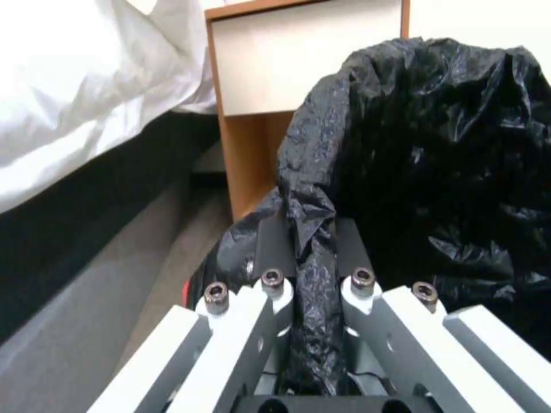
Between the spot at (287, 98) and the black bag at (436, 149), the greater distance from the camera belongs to the spot at (287, 98).
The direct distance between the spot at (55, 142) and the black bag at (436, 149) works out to 380 millimetres.
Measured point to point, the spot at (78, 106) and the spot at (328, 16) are 412 millimetres apart.
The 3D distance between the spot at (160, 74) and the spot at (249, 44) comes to 192 millimetres.
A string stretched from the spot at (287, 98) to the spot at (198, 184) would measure 597 millimetres.
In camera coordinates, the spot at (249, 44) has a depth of 563 millimetres.
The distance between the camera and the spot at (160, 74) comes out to 455 millimetres.
